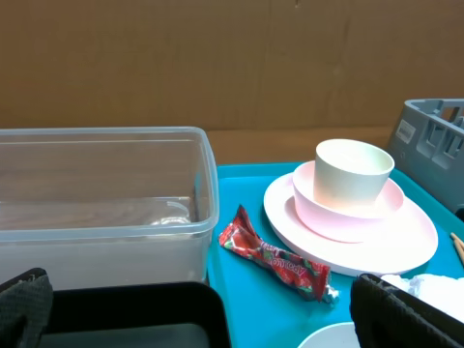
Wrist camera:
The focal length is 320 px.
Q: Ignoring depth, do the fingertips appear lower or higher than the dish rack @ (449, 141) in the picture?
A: Lower.
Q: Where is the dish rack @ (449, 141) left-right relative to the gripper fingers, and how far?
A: Right by 31.1 cm.
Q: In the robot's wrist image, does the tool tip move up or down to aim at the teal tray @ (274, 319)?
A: Down.
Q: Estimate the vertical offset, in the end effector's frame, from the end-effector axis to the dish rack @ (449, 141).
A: Down by 6.2 cm.
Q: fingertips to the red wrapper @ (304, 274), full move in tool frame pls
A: Right by 8.8 cm, down by 12.4 cm and forward by 13.5 cm.
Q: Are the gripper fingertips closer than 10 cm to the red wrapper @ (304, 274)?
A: No.
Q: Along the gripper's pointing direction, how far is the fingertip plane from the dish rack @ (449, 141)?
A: 30.1 cm.
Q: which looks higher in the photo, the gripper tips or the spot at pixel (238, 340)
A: The gripper tips.
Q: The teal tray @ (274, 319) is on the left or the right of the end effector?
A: Right.
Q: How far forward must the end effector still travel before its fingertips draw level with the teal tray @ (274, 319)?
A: 11.3 cm.
